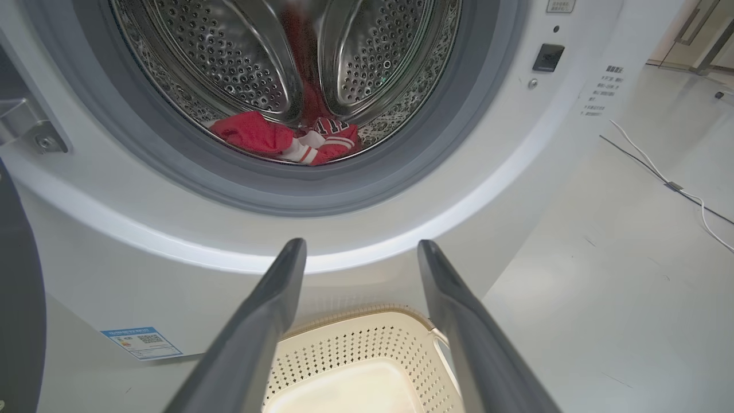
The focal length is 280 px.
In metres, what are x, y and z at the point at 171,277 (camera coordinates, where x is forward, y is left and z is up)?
(0.278, 0.195, -0.077)

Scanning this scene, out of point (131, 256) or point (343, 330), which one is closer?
point (131, 256)

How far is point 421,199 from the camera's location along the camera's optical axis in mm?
295

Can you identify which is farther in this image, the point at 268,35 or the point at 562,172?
the point at 268,35

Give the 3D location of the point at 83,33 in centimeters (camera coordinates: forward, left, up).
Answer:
(14.9, 16.1, 9.6)

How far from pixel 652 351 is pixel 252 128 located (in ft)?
2.474

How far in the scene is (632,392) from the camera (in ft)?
1.419

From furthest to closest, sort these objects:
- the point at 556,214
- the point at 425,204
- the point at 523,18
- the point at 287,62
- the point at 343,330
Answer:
1. the point at 556,214
2. the point at 287,62
3. the point at 343,330
4. the point at 425,204
5. the point at 523,18

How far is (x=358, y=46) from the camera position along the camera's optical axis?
42.9 centimetres

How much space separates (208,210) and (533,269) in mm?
631

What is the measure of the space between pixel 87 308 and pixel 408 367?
0.394 meters

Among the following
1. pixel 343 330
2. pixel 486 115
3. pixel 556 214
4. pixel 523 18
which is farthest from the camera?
pixel 556 214

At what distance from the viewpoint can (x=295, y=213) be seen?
279 mm

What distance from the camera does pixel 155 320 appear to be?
0.327 metres

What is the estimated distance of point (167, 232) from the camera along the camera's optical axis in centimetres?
25.7

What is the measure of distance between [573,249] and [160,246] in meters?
0.801

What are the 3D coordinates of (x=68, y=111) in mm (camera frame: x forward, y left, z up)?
(172, 194, 59)

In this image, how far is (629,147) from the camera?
1.090m

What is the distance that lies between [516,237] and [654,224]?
2.447 ft

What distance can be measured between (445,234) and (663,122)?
68.60 inches

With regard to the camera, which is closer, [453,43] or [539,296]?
[453,43]

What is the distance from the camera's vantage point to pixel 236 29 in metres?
0.430

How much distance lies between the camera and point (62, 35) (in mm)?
146
